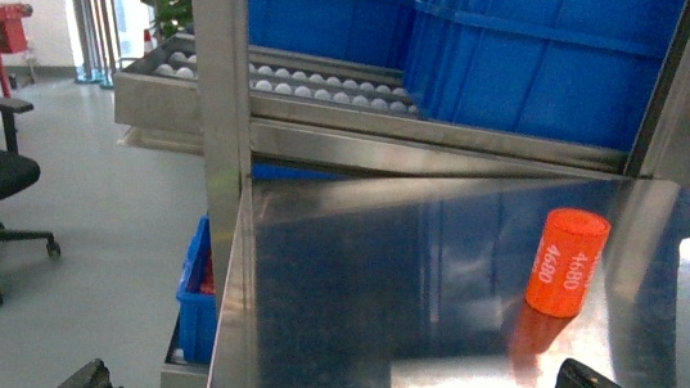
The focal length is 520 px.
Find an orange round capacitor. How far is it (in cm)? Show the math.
Pixel: (575, 237)
Edge pixels: (549, 313), (583, 211)
Size in the image = sqrt((583 - 549)**2 + (313 - 211)**2) = 108 px
Physical size ~ 9.0 cm
Distance from the camera = focal length * physical size / size in the image = 520 * 9.0 / 108 = 43.3 cm
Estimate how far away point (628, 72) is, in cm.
74.5
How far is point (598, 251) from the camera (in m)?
0.411
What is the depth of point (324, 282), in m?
0.492
